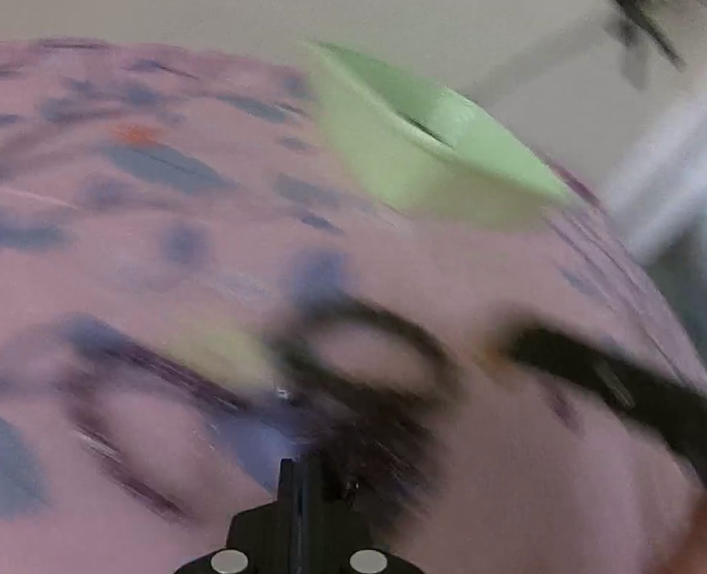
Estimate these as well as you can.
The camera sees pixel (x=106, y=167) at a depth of 7.0 in.
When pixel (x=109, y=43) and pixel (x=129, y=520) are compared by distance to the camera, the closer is pixel (x=129, y=520).
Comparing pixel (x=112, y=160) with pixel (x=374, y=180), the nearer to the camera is pixel (x=112, y=160).
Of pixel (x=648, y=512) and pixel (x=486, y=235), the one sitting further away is pixel (x=486, y=235).
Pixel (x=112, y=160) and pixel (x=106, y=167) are 0.3 in apart.
